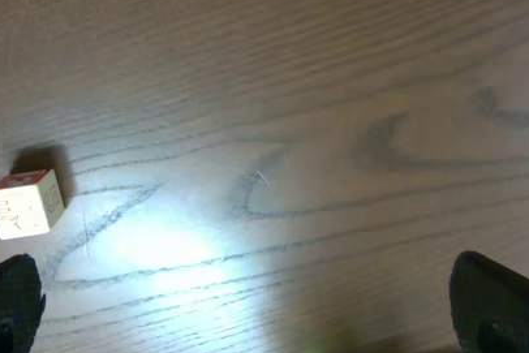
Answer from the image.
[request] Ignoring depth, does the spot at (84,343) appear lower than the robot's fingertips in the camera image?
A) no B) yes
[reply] B) yes
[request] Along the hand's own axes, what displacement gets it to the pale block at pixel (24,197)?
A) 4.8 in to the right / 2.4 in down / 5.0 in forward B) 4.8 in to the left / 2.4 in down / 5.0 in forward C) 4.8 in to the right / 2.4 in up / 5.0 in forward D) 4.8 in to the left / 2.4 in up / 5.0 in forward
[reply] B) 4.8 in to the left / 2.4 in down / 5.0 in forward
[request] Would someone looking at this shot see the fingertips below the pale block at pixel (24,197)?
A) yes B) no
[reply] A) yes
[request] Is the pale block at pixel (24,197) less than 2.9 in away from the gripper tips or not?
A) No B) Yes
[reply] A) No
